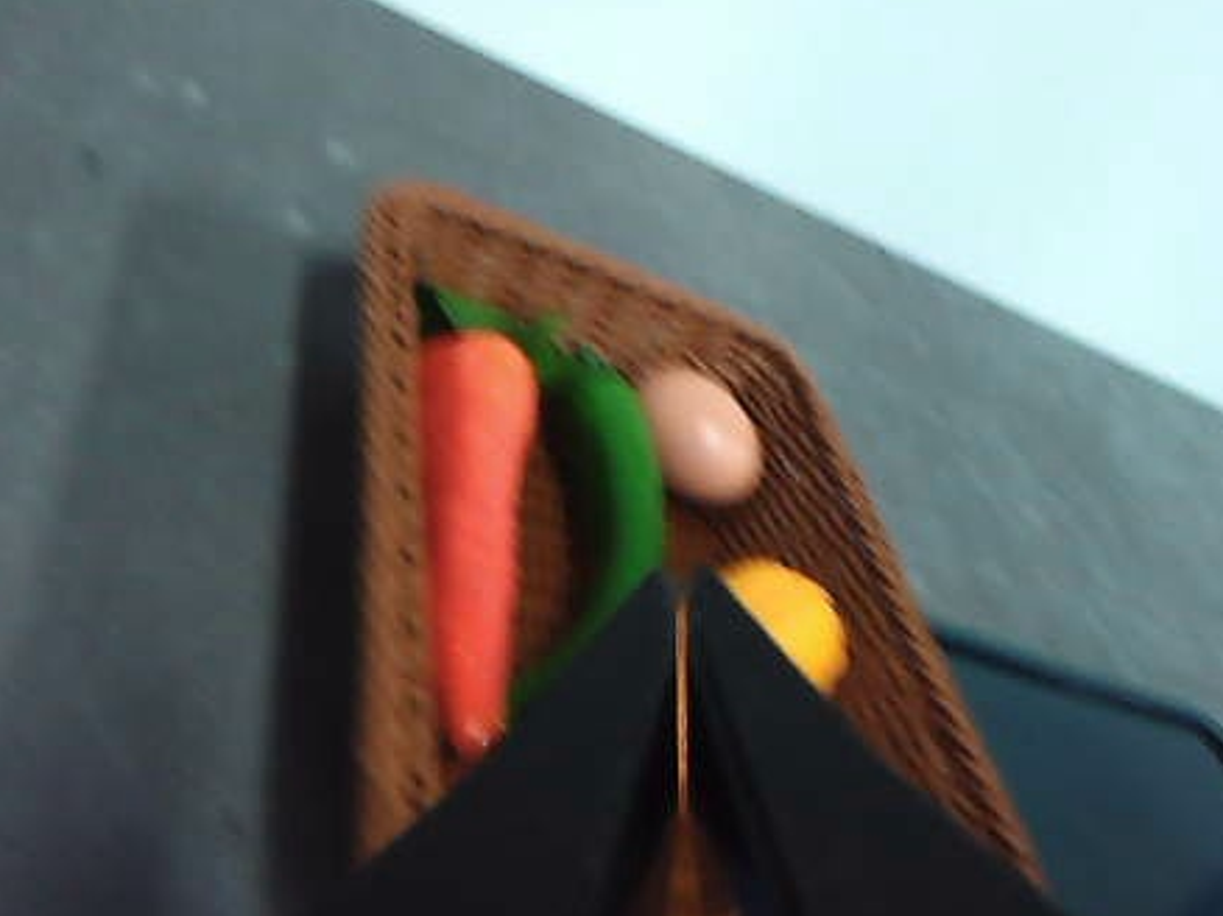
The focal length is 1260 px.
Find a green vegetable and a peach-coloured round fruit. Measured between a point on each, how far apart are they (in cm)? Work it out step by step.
Green vegetable: pixel (610, 481), depth ≈ 41.6 cm
Peach-coloured round fruit: pixel (705, 434), depth ≈ 46.6 cm
Difference in the image plane ≈ 3.4 cm
Depth difference = 46.6 − 41.6 = 5.0 cm
Straight-line distance = √(difference in the image plane² + depth difference²) = √(3.4² + 5.0²) = 6.0 cm
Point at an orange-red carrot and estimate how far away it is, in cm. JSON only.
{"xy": [473, 509], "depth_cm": 36.5}
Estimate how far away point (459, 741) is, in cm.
32.0
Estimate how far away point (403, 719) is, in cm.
26.6
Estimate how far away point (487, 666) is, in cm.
33.4
